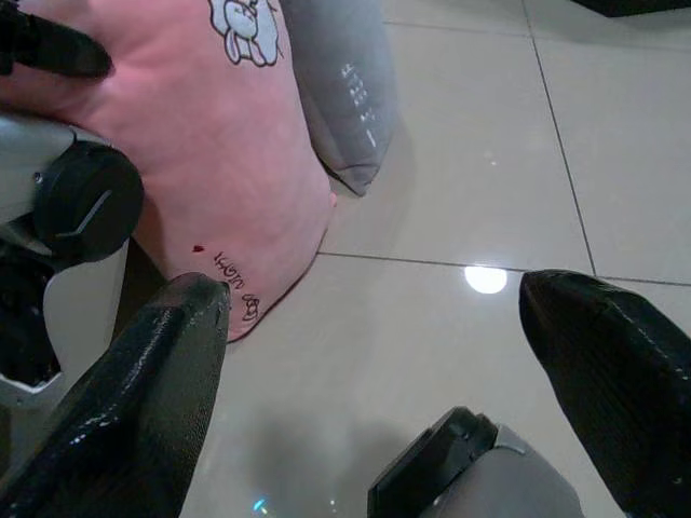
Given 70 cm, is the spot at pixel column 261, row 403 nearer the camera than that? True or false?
True.

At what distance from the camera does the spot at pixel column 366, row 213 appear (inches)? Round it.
24 in.

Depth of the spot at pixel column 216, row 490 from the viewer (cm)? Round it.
44 cm.

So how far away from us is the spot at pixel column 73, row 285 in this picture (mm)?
324 mm.

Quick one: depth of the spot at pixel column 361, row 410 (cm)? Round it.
47 cm.

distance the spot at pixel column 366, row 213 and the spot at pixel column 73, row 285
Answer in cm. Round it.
37 cm.

